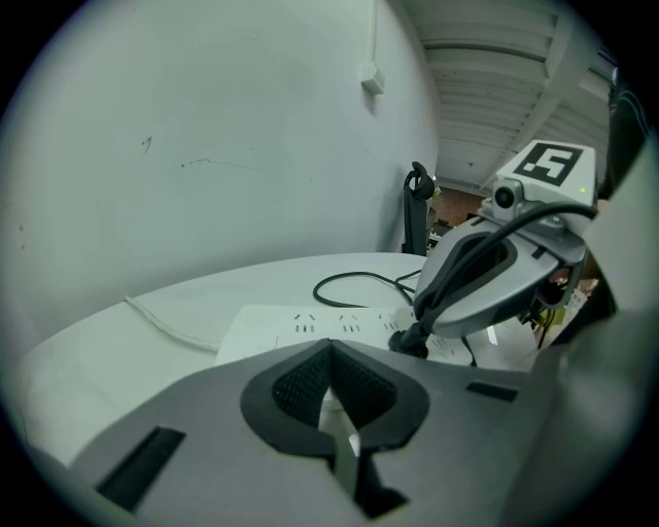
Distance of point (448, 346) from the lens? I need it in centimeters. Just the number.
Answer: 12.7
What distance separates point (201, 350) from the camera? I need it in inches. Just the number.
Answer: 4.4
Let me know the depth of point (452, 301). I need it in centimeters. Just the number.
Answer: 8.1
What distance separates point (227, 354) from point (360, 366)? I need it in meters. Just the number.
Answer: 0.109
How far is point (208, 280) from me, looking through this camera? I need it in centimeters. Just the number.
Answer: 21.4
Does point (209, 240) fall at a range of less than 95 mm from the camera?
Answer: no
